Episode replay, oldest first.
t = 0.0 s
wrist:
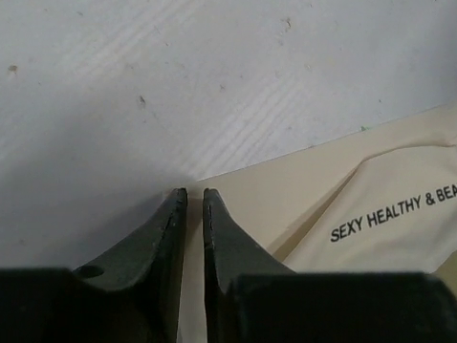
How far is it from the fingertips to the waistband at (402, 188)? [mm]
approx. 116 mm
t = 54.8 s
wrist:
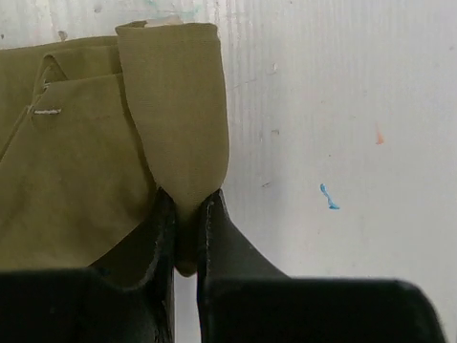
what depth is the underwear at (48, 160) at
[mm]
approx. 129 mm
